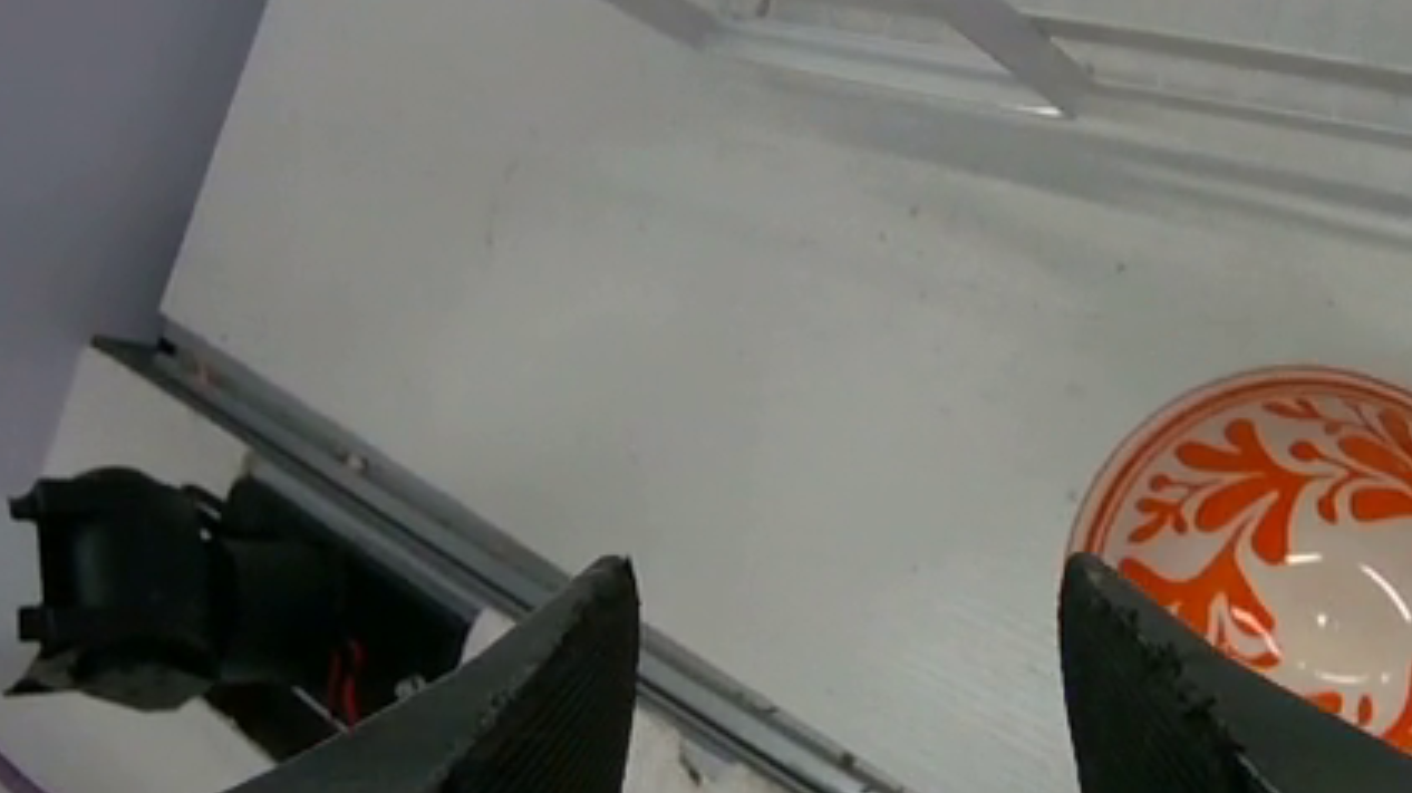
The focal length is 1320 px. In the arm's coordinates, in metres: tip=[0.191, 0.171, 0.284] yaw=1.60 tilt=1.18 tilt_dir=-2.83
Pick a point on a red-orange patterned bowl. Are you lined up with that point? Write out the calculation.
Red-orange patterned bowl: at (1316, 516)
Going straight down, the gripper lands at: (1368, 611)
Gap right in the picture ≈ -0.010 m
Gap up in the picture ≈ 0.025 m
Picture right, in the arm's axes = (cos(yaw), sin(yaw)) = (cos(1.60), sin(1.60)) = (-0.029, 1.000)
Picture up, in the arm's axes = (-sin(yaw), cos(yaw)) = (-1.000, -0.029)
Move = gap right * picture right + gap up * picture up = -0.010 * (-0.029, 1.000) + 0.025 * (-1.000, -0.029) = (-0.025, -0.011) m
Goal = tip + move = (0.191, 0.171) + (-0.025, -0.011) = (0.166, 0.160) m
Length of the move = sqrt((-0.025)^2 + (-0.011)^2) = 0.027 m
Lined up (within 0.02 m)? 0.027 >= 0.02, so no
